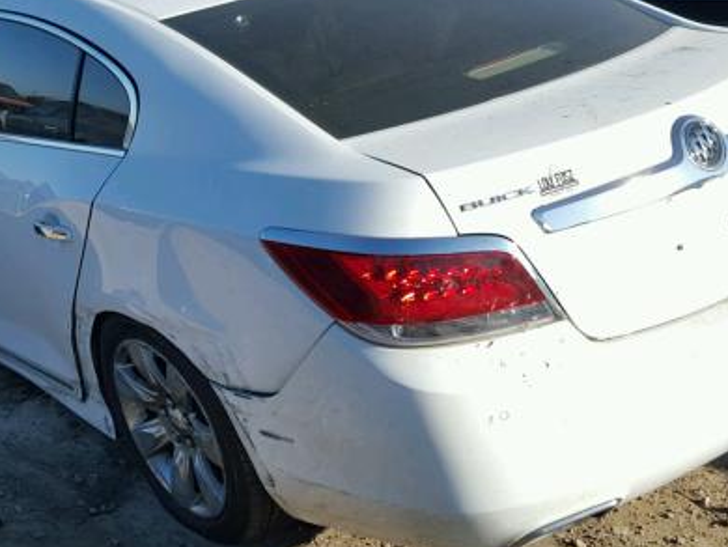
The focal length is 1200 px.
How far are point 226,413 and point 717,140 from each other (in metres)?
1.37

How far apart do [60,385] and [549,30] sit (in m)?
1.88

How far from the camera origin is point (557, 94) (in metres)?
3.07

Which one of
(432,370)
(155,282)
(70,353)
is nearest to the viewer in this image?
(432,370)

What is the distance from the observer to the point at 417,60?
3.30 metres

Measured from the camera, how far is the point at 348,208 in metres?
2.62

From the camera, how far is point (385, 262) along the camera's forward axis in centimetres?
258

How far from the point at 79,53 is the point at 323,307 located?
1340mm

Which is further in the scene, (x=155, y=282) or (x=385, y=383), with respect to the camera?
(x=155, y=282)

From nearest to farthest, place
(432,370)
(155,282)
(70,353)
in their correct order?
(432,370), (155,282), (70,353)

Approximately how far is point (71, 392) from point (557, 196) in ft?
6.06

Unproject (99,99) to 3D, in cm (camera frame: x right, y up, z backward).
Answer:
(-76, 50, -339)

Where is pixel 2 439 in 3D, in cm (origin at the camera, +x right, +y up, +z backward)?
(-124, -57, -412)

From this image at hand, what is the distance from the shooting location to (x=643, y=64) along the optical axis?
330 cm

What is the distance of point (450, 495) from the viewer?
2645mm

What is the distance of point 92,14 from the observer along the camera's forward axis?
11.5ft

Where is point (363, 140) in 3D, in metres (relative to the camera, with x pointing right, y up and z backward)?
(0.00, 0.31, -2.84)

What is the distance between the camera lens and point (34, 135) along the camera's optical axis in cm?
367

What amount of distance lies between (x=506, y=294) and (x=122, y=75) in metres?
1.35

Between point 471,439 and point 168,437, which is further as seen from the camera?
point 168,437

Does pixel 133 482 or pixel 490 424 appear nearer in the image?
pixel 490 424

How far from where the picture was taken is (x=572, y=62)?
3.33 meters

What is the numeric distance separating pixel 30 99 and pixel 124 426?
1.06m
